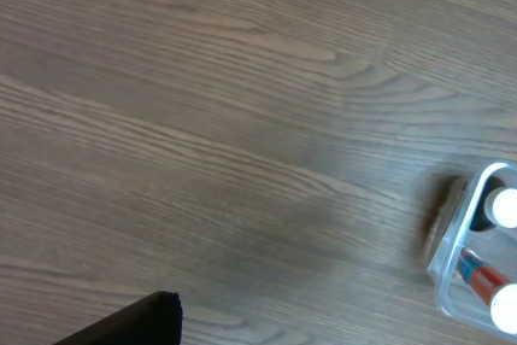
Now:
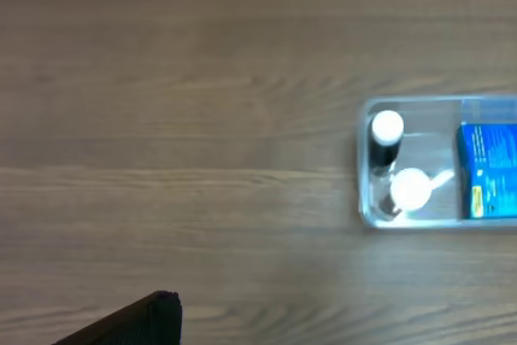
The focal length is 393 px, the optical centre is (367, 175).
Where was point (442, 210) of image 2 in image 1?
hidden
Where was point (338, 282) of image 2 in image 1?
[369, 325]
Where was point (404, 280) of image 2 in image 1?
[441, 342]
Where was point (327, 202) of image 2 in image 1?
[383, 233]
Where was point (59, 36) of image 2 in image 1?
out of view
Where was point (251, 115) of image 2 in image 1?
[323, 101]
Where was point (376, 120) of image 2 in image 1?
[500, 196]
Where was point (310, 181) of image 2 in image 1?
[370, 203]
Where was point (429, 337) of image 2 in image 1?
out of view
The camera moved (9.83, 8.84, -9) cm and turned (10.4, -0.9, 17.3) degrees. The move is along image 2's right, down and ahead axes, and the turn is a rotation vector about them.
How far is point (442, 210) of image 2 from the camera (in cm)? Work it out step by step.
Same point in image 1: hidden, so can't triangulate
Depth ≈ 47.6 cm
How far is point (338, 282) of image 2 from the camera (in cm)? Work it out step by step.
Same point in image 1: (369, 325)
Lens distortion: small
Corrected for the turn = (369, 325) rotated by (-10.4, 0.9, -17.3) degrees = (436, 404)
Shift in y = 404 - 282 = 122 px
Pixels from centre = 404 - 175 = 229 px
Depth = (focal length · move down - pixels from centre · move ahead) / shift = (393 · 8.84 - 229 · (-9)) / 122 = (3474.12 - (-2061)) / 122 = 5535.12 / 122 = 45.4 cm
